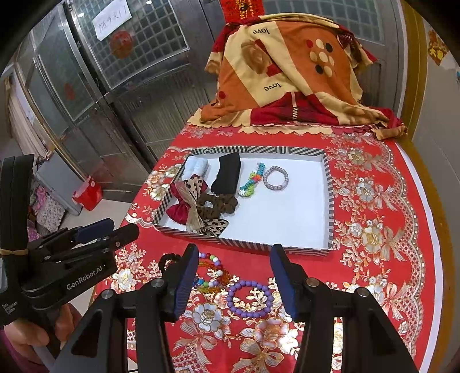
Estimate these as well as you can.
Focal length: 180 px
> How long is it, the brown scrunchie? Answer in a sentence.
The actual length of the brown scrunchie is close to 7.4 cm.
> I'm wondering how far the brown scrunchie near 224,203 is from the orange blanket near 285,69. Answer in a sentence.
A string stretched from the orange blanket near 285,69 to the brown scrunchie near 224,203 would measure 48.5 cm.
